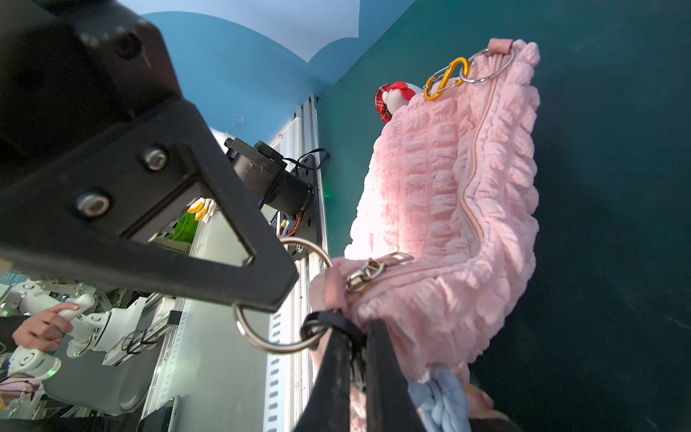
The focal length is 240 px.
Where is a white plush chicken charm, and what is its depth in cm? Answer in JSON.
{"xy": [394, 95], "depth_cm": 27.6}
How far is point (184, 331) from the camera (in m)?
0.58
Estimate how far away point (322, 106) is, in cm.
57.1
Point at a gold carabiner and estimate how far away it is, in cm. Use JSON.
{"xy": [435, 96], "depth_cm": 22.6}
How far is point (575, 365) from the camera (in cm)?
15.4
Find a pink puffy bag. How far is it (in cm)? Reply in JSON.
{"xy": [447, 206], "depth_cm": 17.6}
